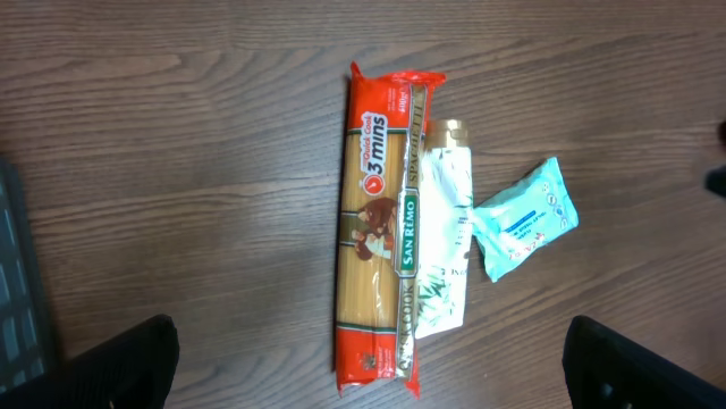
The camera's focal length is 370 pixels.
estimated depth of the mint-green packet near x=528, y=215: 387 mm.
the mint-green packet near x=528, y=215 left-right relation to gripper: Right.
fingertip-to-spaghetti packet near x=377, y=311 distance: 249 mm.
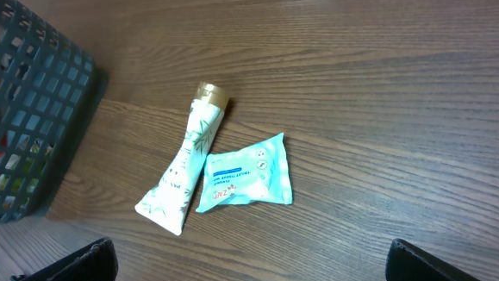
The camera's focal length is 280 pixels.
estimated depth of the teal pouch near x=246, y=172: 344 mm.
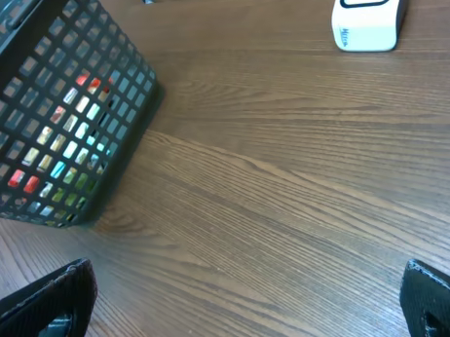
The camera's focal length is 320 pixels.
estimated depth of the white scanner near x=369, y=6: 424 mm.
